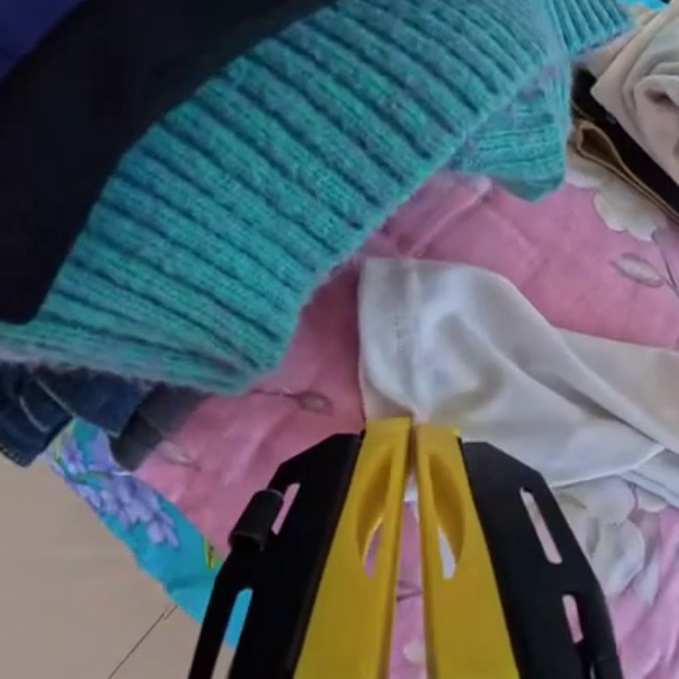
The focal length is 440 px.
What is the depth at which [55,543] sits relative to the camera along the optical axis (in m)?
0.729

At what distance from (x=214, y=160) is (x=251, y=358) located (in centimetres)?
5.2

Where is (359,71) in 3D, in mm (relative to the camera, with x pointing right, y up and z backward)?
(3, 70, -106)

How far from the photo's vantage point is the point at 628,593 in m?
0.171

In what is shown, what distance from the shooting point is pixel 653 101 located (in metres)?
0.231

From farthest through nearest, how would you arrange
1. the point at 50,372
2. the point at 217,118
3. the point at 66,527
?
the point at 66,527
the point at 50,372
the point at 217,118

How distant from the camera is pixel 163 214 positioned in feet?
0.347

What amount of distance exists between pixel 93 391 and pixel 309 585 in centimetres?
13.3

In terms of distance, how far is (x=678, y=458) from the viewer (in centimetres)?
18.7

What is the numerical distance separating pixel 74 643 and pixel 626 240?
1046 millimetres

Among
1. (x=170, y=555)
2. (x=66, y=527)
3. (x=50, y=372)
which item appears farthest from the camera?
(x=66, y=527)

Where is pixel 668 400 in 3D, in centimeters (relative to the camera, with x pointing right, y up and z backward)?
(17.6, -2.7, -19.5)

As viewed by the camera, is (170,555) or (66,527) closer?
(170,555)

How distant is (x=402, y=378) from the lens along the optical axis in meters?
0.201

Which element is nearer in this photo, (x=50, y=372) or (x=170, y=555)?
(x=50, y=372)

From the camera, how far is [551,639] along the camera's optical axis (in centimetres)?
5.4

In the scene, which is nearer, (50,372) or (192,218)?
(192,218)

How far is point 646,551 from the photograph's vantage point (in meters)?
0.178

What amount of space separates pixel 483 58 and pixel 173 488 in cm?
21.4

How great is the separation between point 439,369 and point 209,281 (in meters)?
0.126

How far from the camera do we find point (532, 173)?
0.433 ft

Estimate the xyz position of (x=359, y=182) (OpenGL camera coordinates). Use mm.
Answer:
(4, 40, -112)

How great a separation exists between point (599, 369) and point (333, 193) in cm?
17.5
